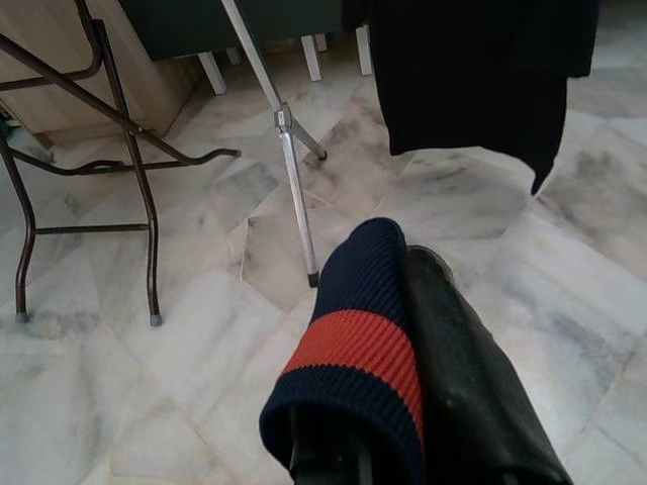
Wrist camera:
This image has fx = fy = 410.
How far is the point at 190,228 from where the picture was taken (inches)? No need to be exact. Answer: Approx. 44 inches.
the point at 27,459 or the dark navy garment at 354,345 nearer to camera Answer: The dark navy garment at 354,345.
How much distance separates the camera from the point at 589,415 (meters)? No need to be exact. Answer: Approx. 0.65 meters.
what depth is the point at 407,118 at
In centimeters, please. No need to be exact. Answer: Approx. 86 centimeters.
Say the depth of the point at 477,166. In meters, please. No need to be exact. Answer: Approx. 1.05 meters.
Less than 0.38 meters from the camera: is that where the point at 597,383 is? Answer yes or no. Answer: No.
